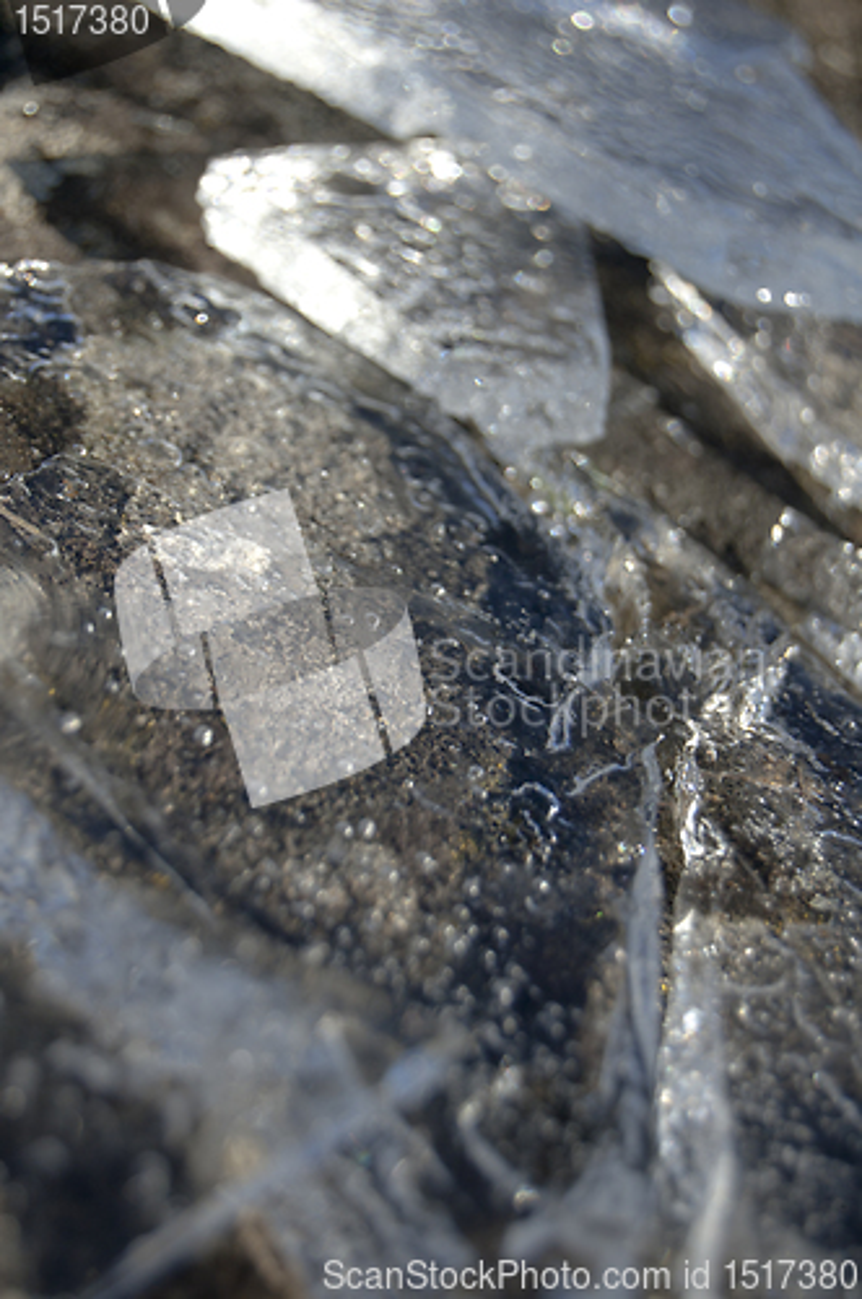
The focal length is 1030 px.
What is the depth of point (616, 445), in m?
0.179
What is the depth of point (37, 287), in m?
0.165
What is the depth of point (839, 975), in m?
0.122
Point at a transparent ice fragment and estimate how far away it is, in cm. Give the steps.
Position in the image: (429, 276)
Edge pixels: (216, 162), (606, 385)
Size in pixels = √((606 − 216)² + (385 − 162)²) = 449 px
Real size ≈ 8.0 cm
Depth = focal length × real size ÷ size in pixels = 1030 × 8.0 ÷ 449 = 18.4 cm
